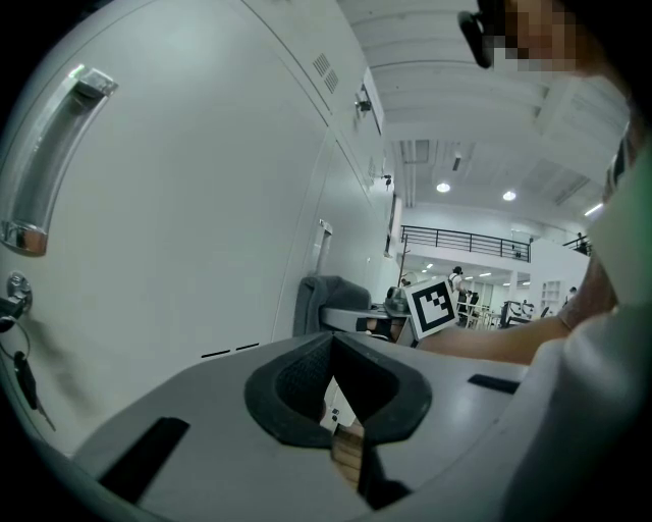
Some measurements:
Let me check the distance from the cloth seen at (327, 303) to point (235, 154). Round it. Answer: about 21 cm
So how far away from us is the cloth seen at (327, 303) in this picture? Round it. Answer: about 23 cm
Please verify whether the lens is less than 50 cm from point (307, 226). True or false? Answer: true
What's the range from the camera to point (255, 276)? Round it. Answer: about 14 cm
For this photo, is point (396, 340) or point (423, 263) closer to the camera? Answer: point (396, 340)
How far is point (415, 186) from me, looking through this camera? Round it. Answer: about 498 cm
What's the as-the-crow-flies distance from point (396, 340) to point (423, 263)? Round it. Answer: about 635 cm
